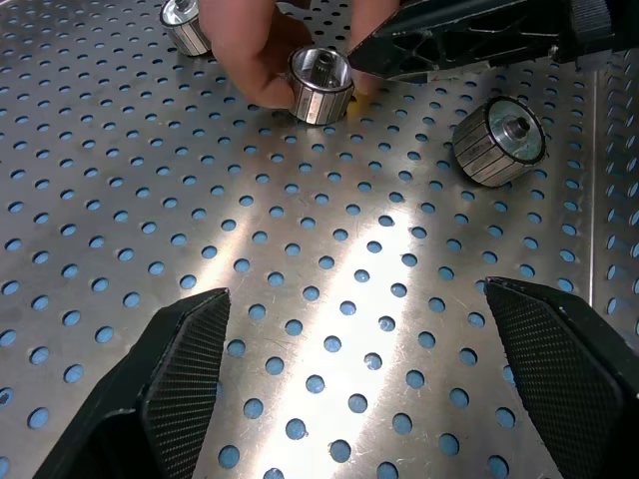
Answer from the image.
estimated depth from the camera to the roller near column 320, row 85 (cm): 20.4
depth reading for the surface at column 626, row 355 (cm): 6.5
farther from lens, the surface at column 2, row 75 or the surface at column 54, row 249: surface at column 2, row 75
